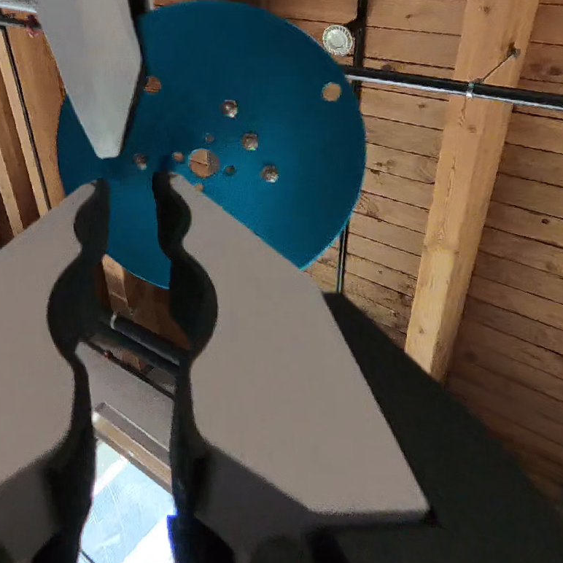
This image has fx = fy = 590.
Say the depth of the disc at pixel <259, 123>.

Estimated at 0.146 m.

What's the length of the vector from the disc at pixel <259, 123> to point <348, 270>?

Close to 3.176 m.

Tell me the distance from the viewpoint to point <357, 459>.

0.076 m from the camera.

Estimate the camera's range to point <348, 270>.

Approximately 3.307 m.

Which lies at the greater depth: point <62, 424> or point <270, 264>?

Point <270, 264>.

what is distance of point <533, 429> to the camera

I'd estimate 3.229 m.

What distance is point <77, 519> from the camera at?

Its depth is about 0.076 m.

How far does the camera sit from point <317, 277>?

Point <317, 277> sits about 3.450 m away.

